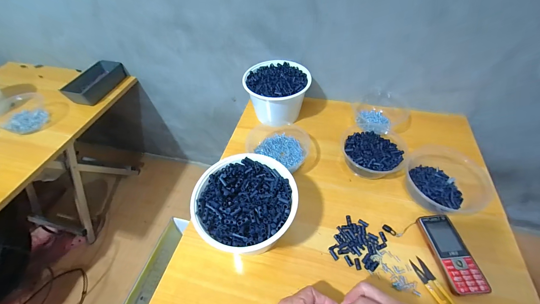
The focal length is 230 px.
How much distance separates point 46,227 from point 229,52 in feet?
3.559

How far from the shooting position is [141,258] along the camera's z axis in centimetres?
92.5

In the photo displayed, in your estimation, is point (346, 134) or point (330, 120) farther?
point (330, 120)

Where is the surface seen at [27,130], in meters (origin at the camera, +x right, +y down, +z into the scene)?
(-0.693, -0.060, 0.648)

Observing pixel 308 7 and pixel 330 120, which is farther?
pixel 330 120

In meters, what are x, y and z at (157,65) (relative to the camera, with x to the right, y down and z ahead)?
(-0.366, -0.281, 0.738)

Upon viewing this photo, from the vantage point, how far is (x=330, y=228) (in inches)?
17.18

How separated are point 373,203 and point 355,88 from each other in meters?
0.308

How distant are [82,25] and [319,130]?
31.55 inches

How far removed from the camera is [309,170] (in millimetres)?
528

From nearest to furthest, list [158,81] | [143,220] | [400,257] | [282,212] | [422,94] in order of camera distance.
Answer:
[282,212] < [400,257] < [422,94] < [158,81] < [143,220]

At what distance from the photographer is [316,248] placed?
16.31 inches

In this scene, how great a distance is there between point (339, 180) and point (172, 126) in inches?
30.98

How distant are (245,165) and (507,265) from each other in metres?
0.482

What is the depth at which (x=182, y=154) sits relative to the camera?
1.202 m

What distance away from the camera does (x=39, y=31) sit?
769 millimetres

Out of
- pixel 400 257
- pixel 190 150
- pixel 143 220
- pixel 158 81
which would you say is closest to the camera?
pixel 400 257

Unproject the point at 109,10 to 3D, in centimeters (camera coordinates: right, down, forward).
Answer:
(-44.4, -38.9, 62.6)

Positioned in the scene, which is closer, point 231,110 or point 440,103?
point 440,103

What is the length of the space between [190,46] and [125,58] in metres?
0.270

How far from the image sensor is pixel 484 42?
47.5 centimetres

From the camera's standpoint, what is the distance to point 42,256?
0.908m

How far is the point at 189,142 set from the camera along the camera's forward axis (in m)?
1.083
